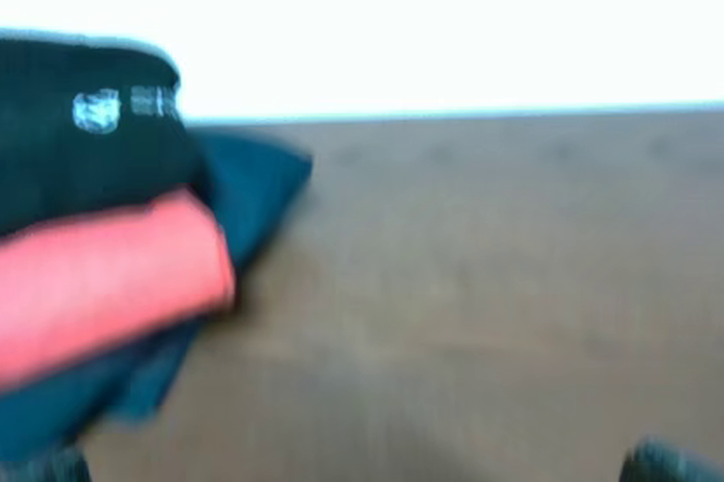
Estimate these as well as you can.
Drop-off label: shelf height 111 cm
In the gripper's frame of reference, is the point at (98,112) up or down from the jaws' axis, and how much?
Answer:
2 centimetres up
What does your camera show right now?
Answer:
A blurry view of a brownish-grey surface with what look like black, pinkish-red and dark blue fabric items piled at the left, and a bright white area beyond it.
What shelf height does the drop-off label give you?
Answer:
111 cm
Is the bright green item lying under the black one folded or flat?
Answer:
It's pinkish-red, not bright green.
Left or right: where is the point at (98,112) relative to the jaws?
Answer:
left
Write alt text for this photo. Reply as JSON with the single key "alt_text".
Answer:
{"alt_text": "Blurry view of black, pinkish-red and dark blue items, apparently fabric, at the left of a brownish-grey surface"}
